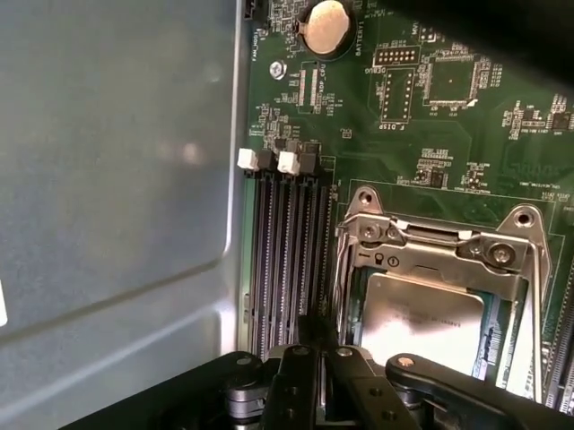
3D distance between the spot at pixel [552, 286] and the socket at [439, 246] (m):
0.04
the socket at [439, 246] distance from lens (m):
0.13
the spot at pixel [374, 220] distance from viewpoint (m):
0.14
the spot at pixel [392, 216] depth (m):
0.14
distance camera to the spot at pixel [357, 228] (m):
0.15
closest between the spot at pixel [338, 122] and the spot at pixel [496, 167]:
spot at pixel [496, 167]
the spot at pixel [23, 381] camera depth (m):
0.10
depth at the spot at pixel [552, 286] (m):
0.12
